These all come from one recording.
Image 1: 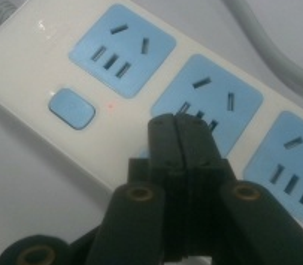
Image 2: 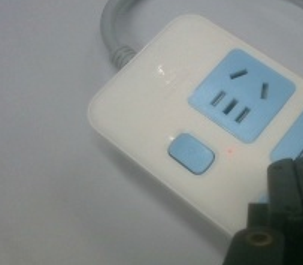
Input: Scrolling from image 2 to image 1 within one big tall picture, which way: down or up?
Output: down
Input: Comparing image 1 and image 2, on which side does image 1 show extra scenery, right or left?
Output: right
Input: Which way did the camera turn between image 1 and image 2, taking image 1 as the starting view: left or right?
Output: left
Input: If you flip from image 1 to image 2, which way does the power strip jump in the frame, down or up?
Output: down
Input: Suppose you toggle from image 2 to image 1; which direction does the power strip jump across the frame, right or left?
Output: left
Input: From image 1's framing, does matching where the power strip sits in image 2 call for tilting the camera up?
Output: yes
